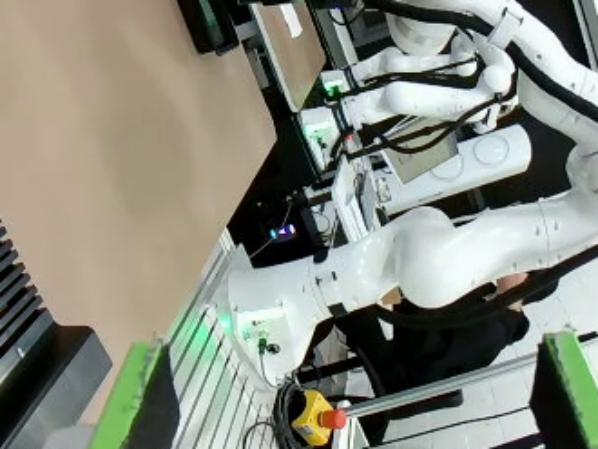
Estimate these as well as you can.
Is point (303, 446) in excess of 52 centimeters from the lens? Yes or no? yes
what depth is point (86, 163) at
Use cm. 52.6 centimeters
Could you work out the distance between point (448, 243) and point (575, 317)? Use cm. 347.4 centimeters
Point (31, 28) vs point (265, 55), which is nearer the lens? point (31, 28)
